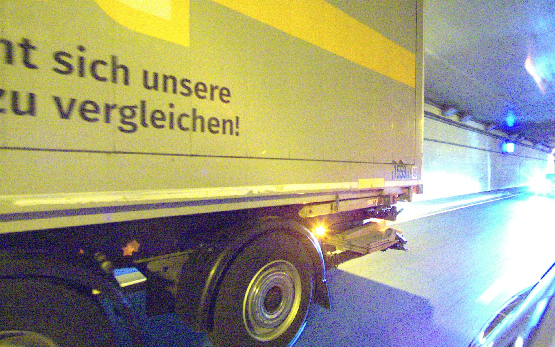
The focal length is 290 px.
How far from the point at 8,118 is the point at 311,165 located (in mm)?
1869

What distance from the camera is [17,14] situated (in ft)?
3.91

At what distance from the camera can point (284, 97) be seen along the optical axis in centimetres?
221

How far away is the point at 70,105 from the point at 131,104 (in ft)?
0.92

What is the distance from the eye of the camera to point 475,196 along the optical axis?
14.9 meters

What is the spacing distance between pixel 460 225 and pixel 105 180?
8.78m

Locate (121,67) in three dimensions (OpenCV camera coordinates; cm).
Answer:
(-74, -48, 140)

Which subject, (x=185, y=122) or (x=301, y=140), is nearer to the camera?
(x=185, y=122)

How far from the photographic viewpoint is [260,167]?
1.91 metres

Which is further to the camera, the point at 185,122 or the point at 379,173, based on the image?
the point at 379,173

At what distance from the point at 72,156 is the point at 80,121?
177mm

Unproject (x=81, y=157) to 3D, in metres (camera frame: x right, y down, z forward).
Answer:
(-0.88, -0.06, 1.31)

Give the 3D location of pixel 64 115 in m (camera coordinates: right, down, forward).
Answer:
(-1.01, -0.25, 1.38)

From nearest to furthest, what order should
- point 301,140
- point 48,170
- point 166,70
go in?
point 48,170
point 166,70
point 301,140

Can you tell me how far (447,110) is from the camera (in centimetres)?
1393

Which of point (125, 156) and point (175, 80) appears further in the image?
point (175, 80)

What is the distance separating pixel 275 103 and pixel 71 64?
1155mm

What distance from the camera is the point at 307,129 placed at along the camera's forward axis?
2383 millimetres

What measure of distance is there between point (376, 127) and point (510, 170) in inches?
1047

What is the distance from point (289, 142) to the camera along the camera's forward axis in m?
2.18

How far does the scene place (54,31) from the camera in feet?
4.28

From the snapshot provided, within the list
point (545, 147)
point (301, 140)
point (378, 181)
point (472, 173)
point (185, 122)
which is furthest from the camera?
point (545, 147)

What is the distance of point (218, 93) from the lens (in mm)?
1905
